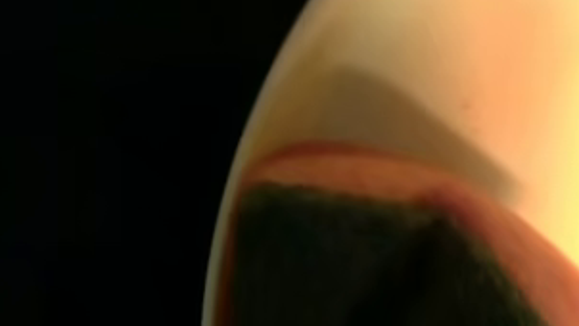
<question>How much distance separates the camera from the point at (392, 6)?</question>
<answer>~4.0 inches</answer>
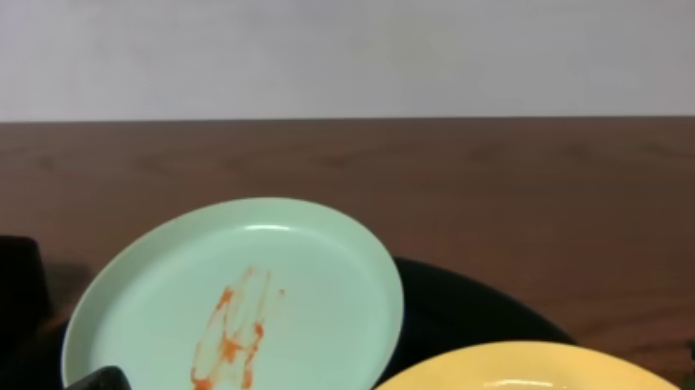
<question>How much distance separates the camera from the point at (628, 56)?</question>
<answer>~21.0 inches</answer>
